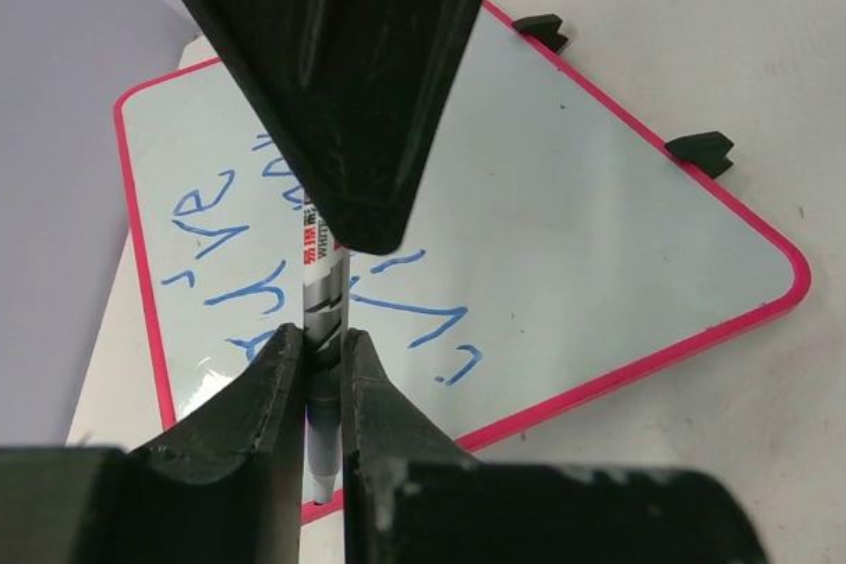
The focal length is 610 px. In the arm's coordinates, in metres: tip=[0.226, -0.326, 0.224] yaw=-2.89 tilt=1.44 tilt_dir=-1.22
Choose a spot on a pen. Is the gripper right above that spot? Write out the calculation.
Pen: at (326, 258)
Where the gripper would land: (518, 438)
Offset right in the picture ≈ 0.019 m (measured parallel to the ground, though from here the point appears left of the landing spot)
Offset up in the picture ≈ 0.005 m
Picture right, in the arm's axes = (cos(yaw), sin(yaw)) = (cos(-2.89), sin(-2.89)) = (-0.969, -0.249)
Picture up, in the arm's axes = (-sin(yaw), cos(yaw)) = (0.249, -0.969)
Move = offset right · picture right + offset up · picture up = 0.019 · (-0.969, -0.249) + 0.005 · (0.249, -0.969) = (-0.017, -0.010) m
New position = tip + move = (0.226, -0.326) + (-0.017, -0.010) = (0.209, -0.336) m
Length of the move = √((-0.017)² + (-0.010)²) = 0.01972 m
Lined up (within 0.02 m)? 0.01972 < 0.02, so yes
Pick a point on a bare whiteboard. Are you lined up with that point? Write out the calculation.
Bare whiteboard: at (586, 265)
Where the gripper would land: (518, 438)
Offset right in the picture ≈ 0.029 m
Offset up in the picture ≈ 0.079 m
Picture right, in the arm's axes = (cos(yaw), sin(yaw)) = (cos(-2.89), sin(-2.89)) = (-0.969, -0.249)
Picture up, in the arm's axes = (-sin(yaw), cos(yaw)) = (0.249, -0.969)
Move = offset right · picture right + offset up · picture up = 0.029 · (-0.969, -0.249) + 0.079 · (0.249, -0.969) = (-0.008, -0.084) m
New position = tip + move = (0.226, -0.326) + (-0.008, -0.084) = (0.218, -0.410) m
Length of the move = √((-0.008)² + (-0.084)²) = 0.084 m
Lined up (within 0.02 m)? 0.084 ≥ 0.02, so no
